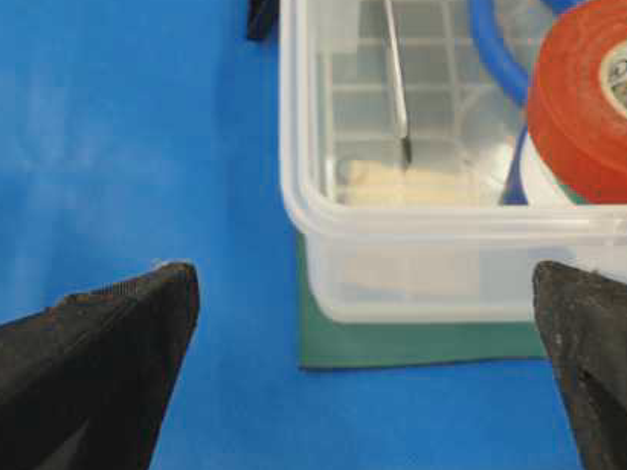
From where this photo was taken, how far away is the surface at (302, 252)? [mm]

357mm

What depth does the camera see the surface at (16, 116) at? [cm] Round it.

39cm

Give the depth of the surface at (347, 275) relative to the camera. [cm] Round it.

30cm

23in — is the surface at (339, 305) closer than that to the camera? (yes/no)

yes

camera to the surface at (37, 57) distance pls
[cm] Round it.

41cm

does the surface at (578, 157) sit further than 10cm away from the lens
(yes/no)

yes

